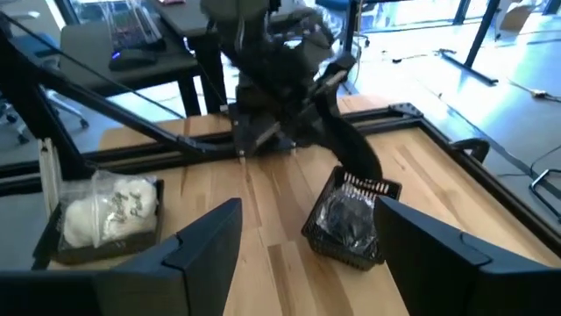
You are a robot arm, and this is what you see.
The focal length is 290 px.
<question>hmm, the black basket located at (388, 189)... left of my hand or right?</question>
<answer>The black basket located at (388, 189)? right.</answer>
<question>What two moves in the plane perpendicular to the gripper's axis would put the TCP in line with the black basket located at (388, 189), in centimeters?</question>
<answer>It's 15.3cm right and 15.2cm down.</answer>
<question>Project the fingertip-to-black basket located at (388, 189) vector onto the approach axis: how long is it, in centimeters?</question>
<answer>31.8cm.</answer>
